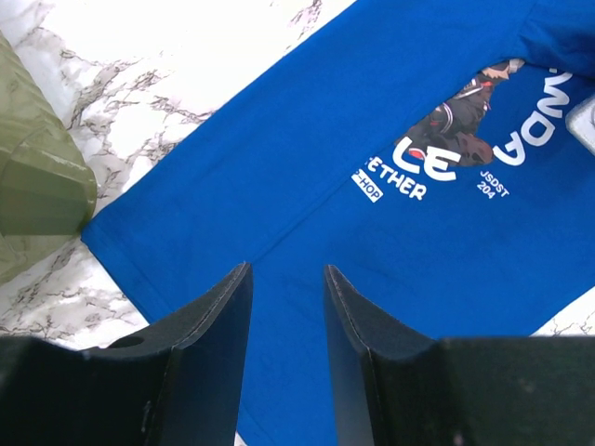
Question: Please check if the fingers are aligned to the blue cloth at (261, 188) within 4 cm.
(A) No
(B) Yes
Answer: A

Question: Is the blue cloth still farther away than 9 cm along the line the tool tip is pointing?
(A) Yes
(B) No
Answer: A

